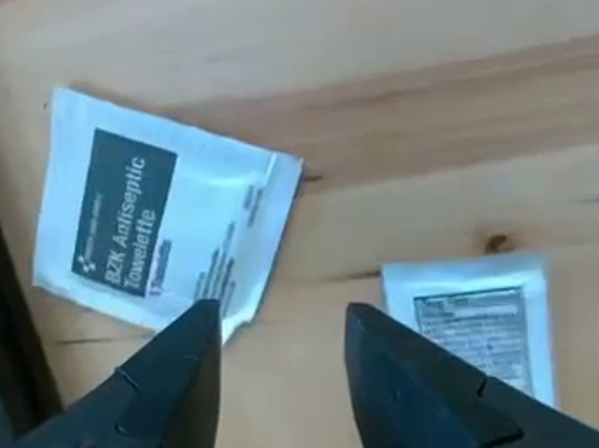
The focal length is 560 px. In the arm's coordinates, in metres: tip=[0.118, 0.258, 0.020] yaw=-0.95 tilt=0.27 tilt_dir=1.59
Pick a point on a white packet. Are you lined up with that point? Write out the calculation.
White packet: at (169, 197)
Going straight down, the gripper lands at: (302, 309)
Error right in the picture ≈ -0.029 m
Error up in the picture ≈ 0.025 m
Picture right, in the arm's axes = (cos(yaw), sin(yaw)) = (cos(-0.95), sin(-0.95)) = (0.582, -0.813)
Picture up, in the arm's axes = (-sin(yaw), cos(yaw)) = (0.813, 0.582)
Move = error right × picture right + error up × picture up = -0.029 × (0.582, -0.813) + 0.025 × (0.813, 0.582) = (0.003, 0.038) m
Goal = tip + move = (0.118, 0.258) + (0.003, 0.038) = (0.121, 0.296) m
Distance to move = √(0.003² + 0.038²) = 0.038 m
Lined up (within 0.02 m)? 0.038 ≥ 0.02, so no
